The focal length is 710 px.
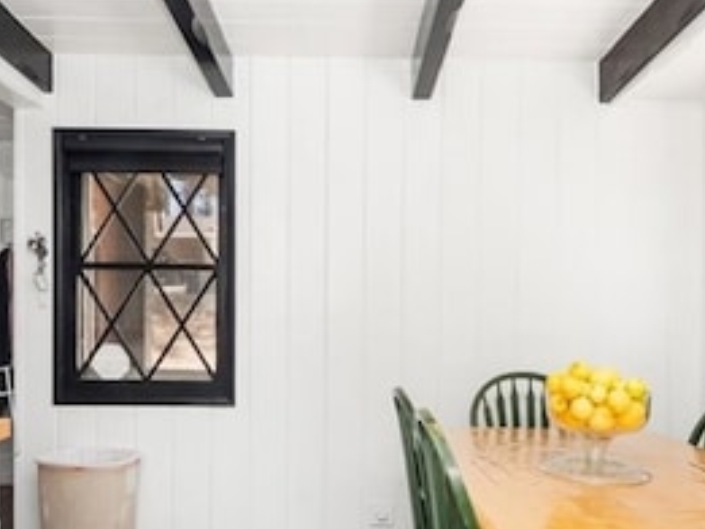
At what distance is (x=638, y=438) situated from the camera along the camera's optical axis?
96.9 inches

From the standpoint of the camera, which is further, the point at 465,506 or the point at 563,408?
the point at 563,408

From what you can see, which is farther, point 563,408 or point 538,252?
point 538,252

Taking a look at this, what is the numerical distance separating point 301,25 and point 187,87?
65cm

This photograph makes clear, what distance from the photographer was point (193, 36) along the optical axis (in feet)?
8.35

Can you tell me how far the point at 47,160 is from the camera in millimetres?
3153

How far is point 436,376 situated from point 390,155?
0.99m

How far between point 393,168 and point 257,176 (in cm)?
59

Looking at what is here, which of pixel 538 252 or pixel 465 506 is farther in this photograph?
pixel 538 252

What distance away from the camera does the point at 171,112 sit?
10.4 feet

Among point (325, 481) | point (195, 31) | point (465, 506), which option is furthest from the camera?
point (325, 481)

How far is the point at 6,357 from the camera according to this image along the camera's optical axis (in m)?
4.17

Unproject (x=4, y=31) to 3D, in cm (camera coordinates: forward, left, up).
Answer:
(272, 129, 86)

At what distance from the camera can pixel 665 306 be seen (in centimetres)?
313

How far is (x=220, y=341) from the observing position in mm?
3106

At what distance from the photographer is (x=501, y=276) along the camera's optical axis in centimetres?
311

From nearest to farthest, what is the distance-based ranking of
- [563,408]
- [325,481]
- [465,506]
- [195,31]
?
[465,506] < [563,408] < [195,31] < [325,481]

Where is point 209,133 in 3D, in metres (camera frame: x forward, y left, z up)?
(3.15, 0.62, 0.56)

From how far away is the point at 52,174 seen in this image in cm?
315

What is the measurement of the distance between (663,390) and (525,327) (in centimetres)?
68

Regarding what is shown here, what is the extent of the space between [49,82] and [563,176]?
89.5 inches

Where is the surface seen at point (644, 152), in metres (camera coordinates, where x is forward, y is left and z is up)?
(3.18, -1.30, 0.49)

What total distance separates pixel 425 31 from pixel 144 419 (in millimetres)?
1984
